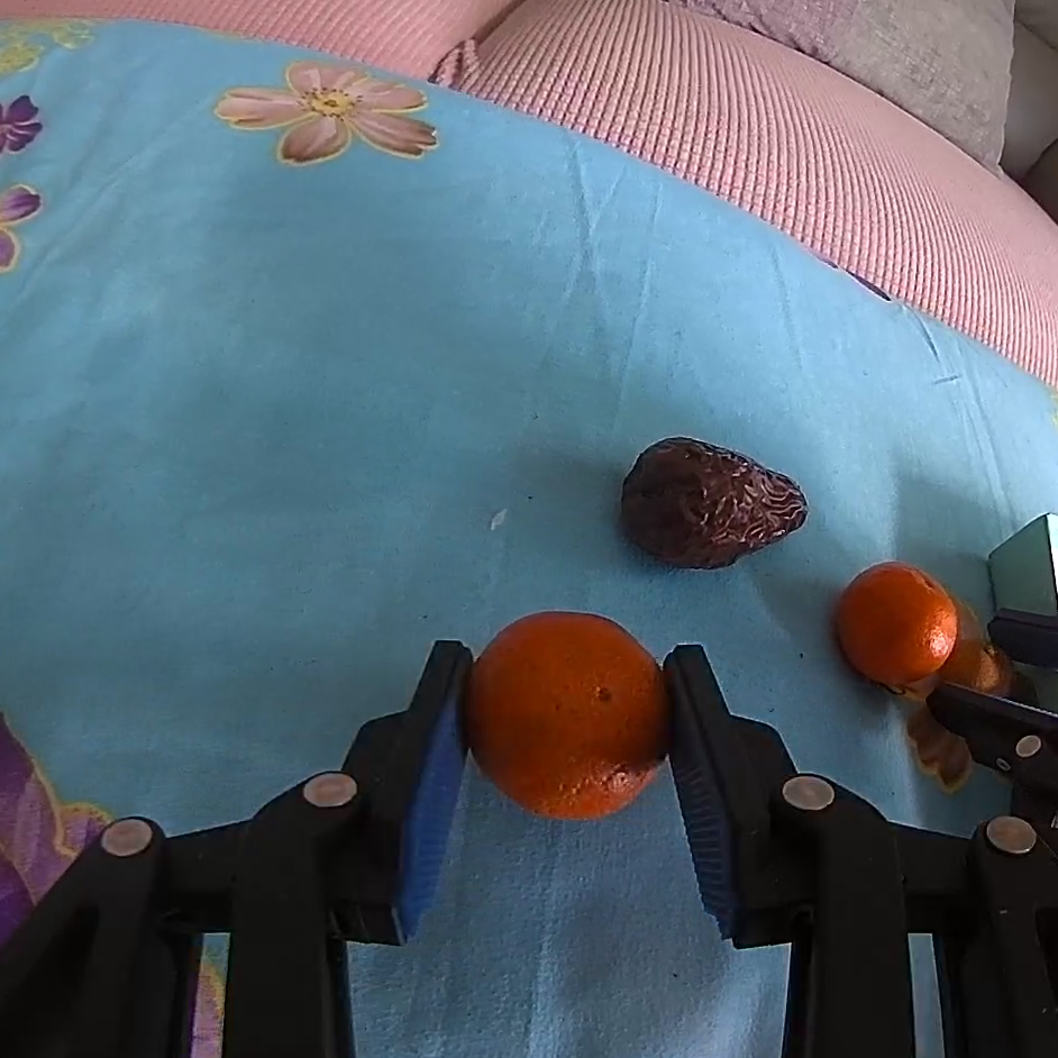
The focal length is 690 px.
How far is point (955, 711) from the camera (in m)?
0.17
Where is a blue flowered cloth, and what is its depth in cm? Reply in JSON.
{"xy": [108, 394], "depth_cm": 14.1}
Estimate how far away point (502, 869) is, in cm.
11.9
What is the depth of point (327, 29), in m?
0.32
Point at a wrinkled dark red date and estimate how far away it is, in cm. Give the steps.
Location: (701, 505)
Opposite edges: (692, 568), (731, 450)
Apparent span = sqrt((731 - 692)^2 + (568 - 450)^2) = 124 px
Real span ≈ 3.0 cm
Distance = focal length * real span / apparent span = 690 * 3.0 / 124 = 16.7 cm
